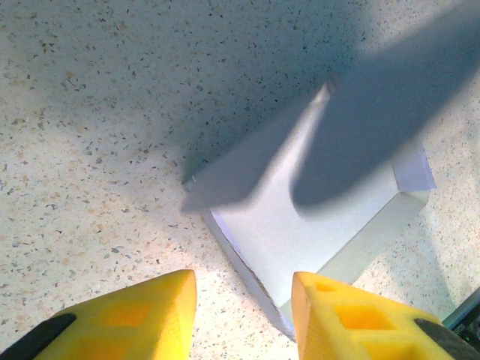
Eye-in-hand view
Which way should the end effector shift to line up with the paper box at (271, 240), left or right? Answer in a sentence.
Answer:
Horizontally, the paper box is offset from the gripper to the right.
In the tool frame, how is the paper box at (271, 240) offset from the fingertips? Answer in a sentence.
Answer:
In the end effector's own frame, reaching the paper box at (271, 240) takes a move of 22 mm right, 82 mm down and 126 mm forward.
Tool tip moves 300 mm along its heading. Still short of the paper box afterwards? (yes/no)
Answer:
No
